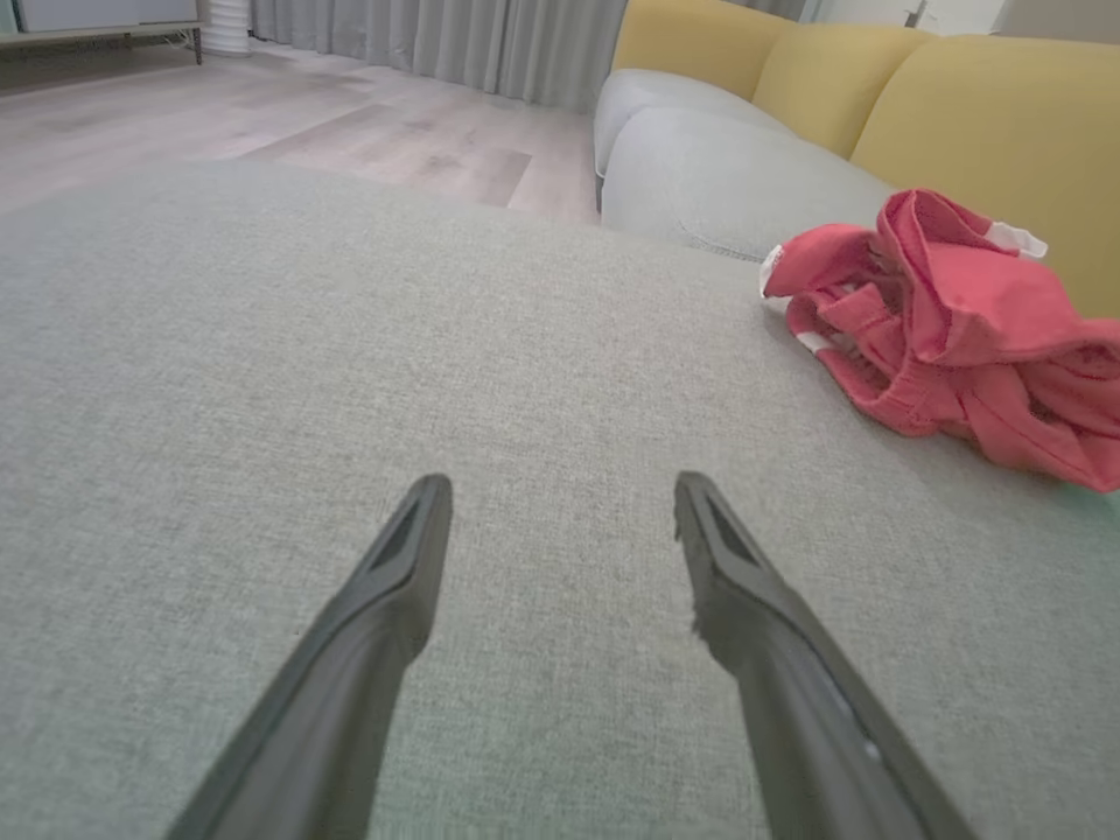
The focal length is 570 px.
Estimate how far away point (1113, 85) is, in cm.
76.3
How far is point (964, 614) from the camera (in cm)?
19.0
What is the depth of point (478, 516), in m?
0.182
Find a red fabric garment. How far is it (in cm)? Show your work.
Pixel: (936, 319)
Endpoints: (913, 435), (1040, 263)
Apparent span = √((1040 − 913)² + (435 − 263)²) = 214 px
Physical span ≈ 8.5 cm
Depth = focal length × physical span ÷ apparent span = 570 × 8.5 ÷ 214 = 22.6 cm
